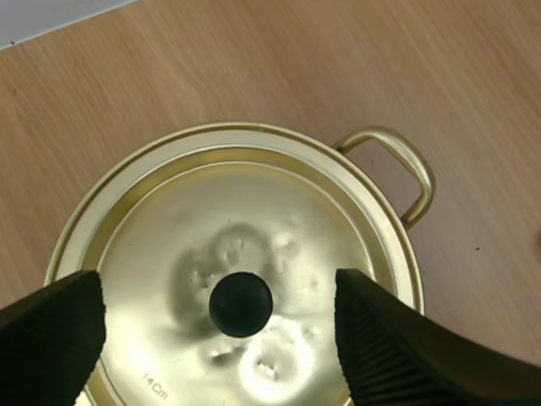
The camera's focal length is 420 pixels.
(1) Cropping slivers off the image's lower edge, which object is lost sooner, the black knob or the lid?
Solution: The black knob
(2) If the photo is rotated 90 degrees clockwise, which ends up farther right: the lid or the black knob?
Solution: The lid
